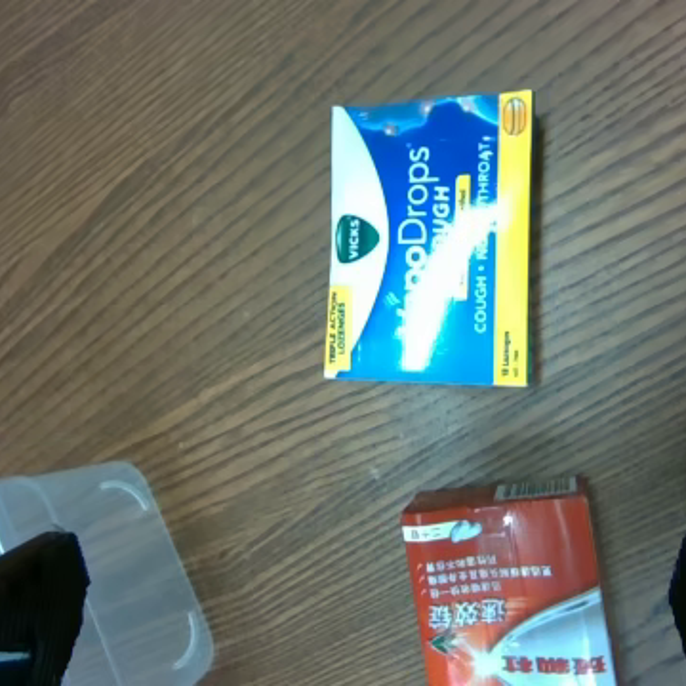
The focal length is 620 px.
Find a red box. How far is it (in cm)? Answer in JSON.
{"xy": [500, 544], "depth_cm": 22.7}
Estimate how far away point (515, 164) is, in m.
0.232
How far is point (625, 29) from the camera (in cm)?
24.6
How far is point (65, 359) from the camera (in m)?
0.331
